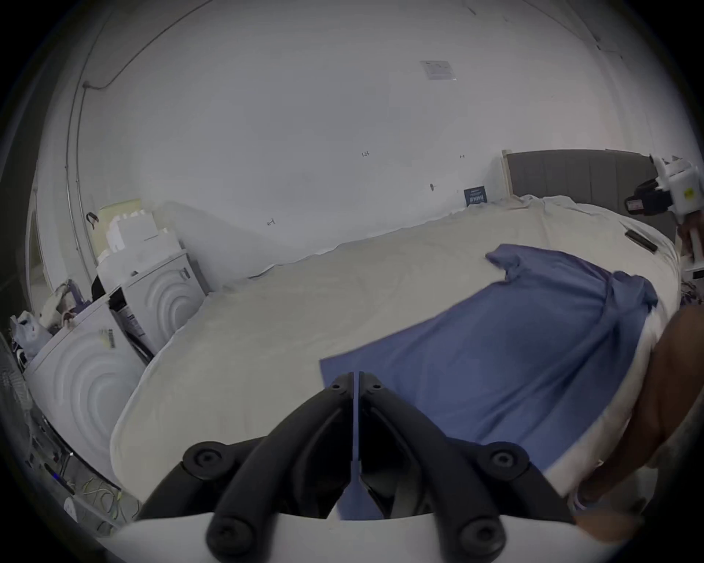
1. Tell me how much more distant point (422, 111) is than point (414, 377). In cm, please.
64.4
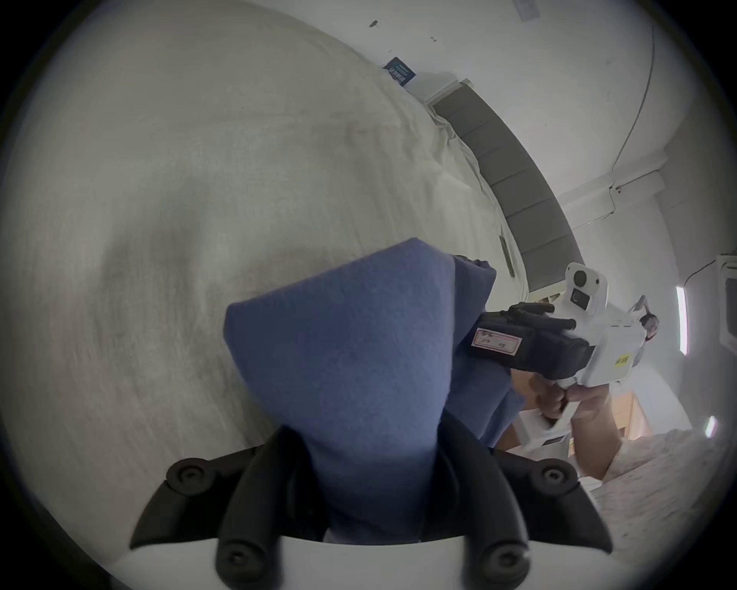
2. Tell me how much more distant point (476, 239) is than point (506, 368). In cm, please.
26.4
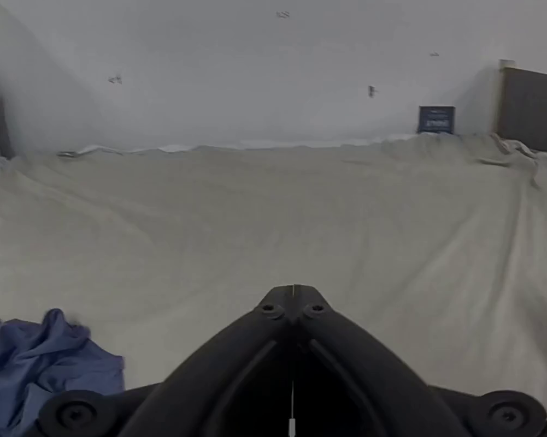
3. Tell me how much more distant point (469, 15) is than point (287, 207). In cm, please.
24.0
